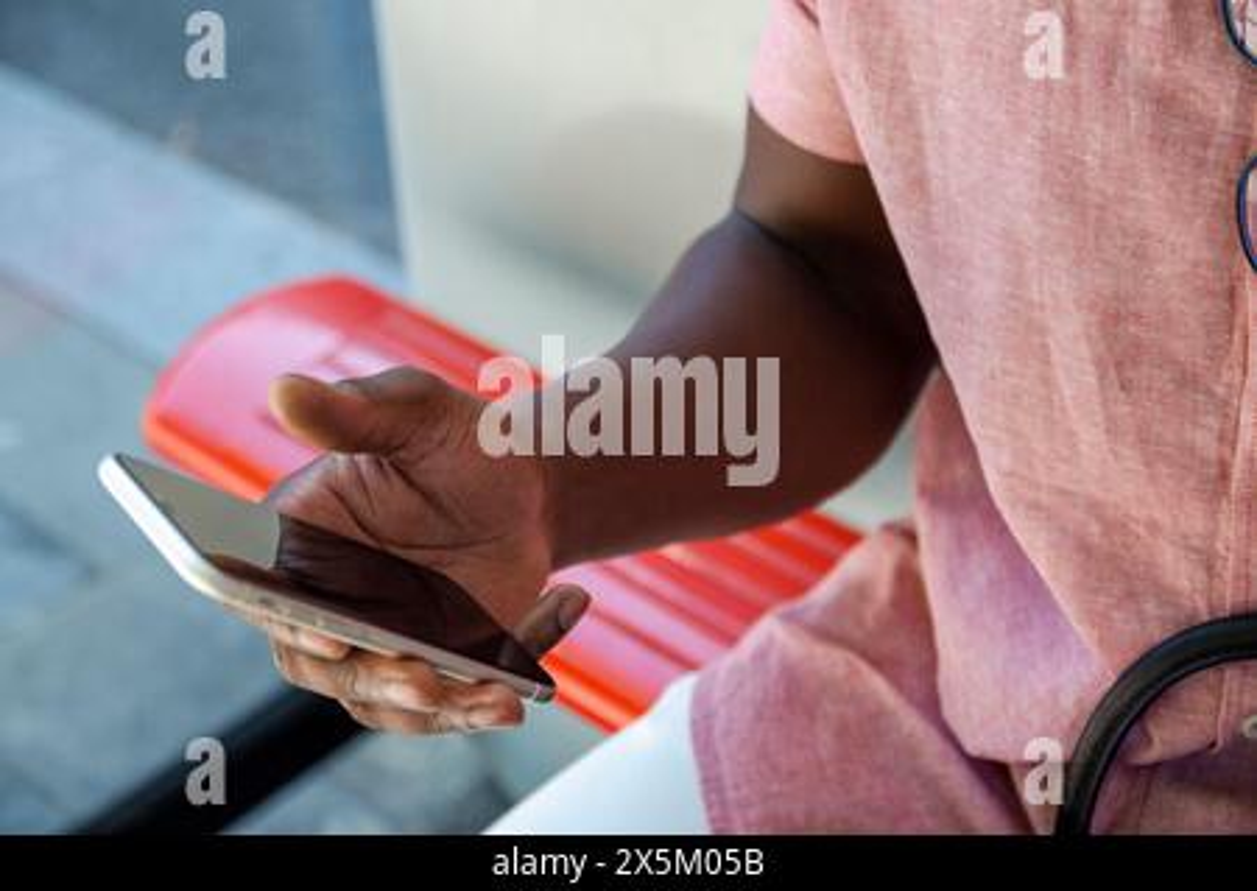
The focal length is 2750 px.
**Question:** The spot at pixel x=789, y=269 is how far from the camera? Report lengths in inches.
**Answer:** Roughly 37.0 inches

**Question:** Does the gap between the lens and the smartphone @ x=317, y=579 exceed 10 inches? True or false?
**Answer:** True

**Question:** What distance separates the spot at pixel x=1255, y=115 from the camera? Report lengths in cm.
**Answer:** Roughly 76.9 centimeters

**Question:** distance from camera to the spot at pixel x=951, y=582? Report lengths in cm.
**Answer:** Roughly 91.6 centimeters

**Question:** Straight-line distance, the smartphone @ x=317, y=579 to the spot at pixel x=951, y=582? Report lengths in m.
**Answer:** Roughly 0.256 meters

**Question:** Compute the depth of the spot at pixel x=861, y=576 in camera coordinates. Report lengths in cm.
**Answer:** Roughly 98.1 centimeters

